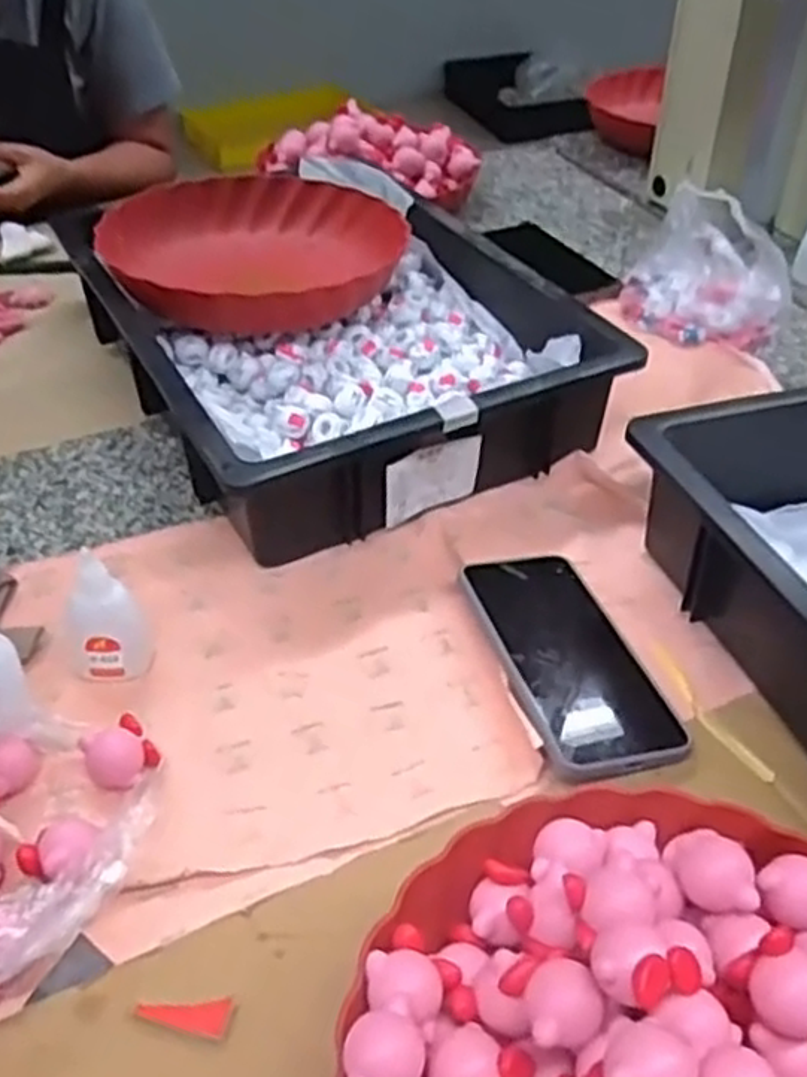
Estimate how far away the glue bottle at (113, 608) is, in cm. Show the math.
Edges: (84, 548), (122, 681)
Real size across the view: about 7.8 cm
Size in the image = sqrt((122 - 84)^2 + (681 - 548)^2) = 138 px
Focal length: about 960 px
Distance = focal length * real size / size in the image = 960 * 7.8 / 138 = 54.3 cm
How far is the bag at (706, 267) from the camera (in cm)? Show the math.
Edges: (727, 193), (647, 331)
Real size across the view: about 14.6 cm
Size in the image = sqrt((727 - 647)^2 + (331 - 193)^2) = 160 px
Distance = focal length * real size / size in the image = 960 * 14.6 / 160 = 87.6 cm
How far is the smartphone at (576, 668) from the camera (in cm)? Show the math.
Edges: (520, 559), (630, 773)
Real size across the view: about 13.9 cm
Size in the image = sqrt((630 - 520)^2 + (773 - 559)^2) = 241 px
Distance = focal length * real size / size in the image = 960 * 13.9 / 241 = 55.4 cm
